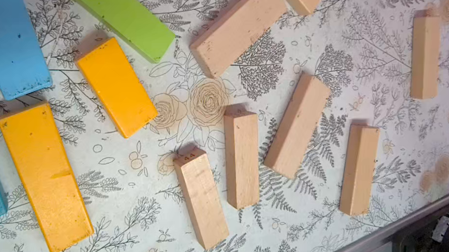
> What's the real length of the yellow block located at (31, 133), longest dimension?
3.5 inches, roughly.
